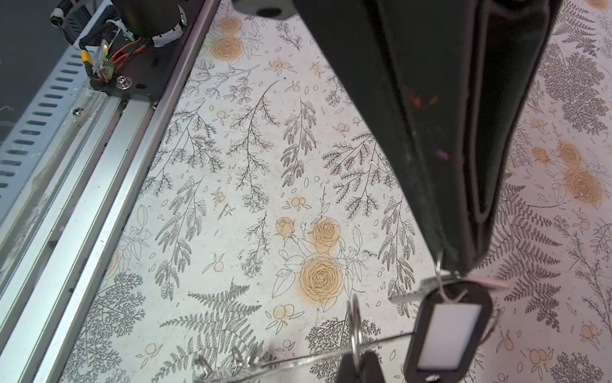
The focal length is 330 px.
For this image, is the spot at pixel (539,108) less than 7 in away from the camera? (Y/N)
N

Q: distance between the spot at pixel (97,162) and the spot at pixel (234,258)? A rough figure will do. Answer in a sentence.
The distance of the spot at pixel (97,162) from the spot at pixel (234,258) is about 7 in.

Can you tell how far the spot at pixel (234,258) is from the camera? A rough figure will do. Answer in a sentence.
The spot at pixel (234,258) lies at roughly 12 in from the camera.

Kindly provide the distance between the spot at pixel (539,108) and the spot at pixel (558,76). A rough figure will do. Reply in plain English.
Straight-line distance, the spot at pixel (539,108) to the spot at pixel (558,76): 3 in.

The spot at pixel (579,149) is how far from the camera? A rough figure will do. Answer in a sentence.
The spot at pixel (579,149) is at a depth of 14 in.

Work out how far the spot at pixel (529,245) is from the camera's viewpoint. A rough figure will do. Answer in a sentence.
The spot at pixel (529,245) sits 12 in from the camera.

